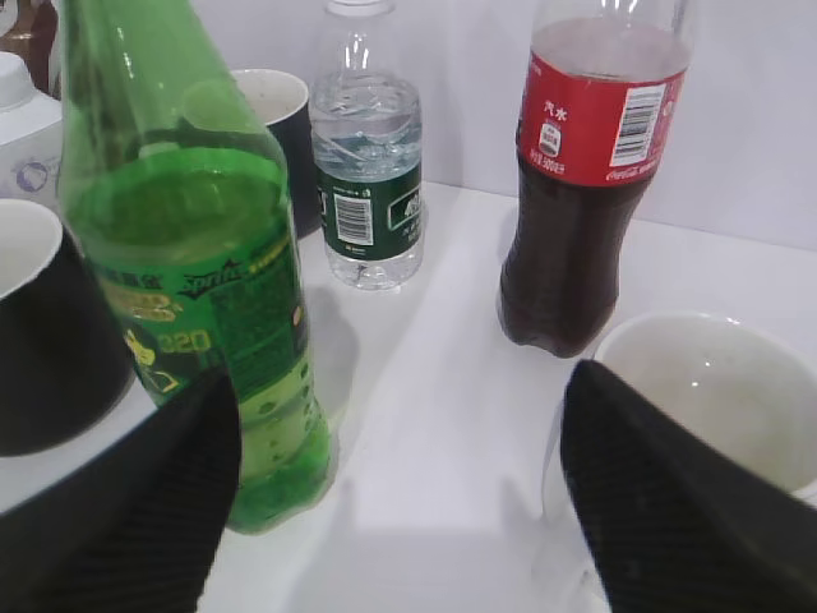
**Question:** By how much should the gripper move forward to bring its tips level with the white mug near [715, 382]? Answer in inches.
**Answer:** 3.6in

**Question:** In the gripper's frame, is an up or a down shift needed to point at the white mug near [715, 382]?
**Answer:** down

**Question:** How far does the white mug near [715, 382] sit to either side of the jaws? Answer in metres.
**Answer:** 0.115m to the right

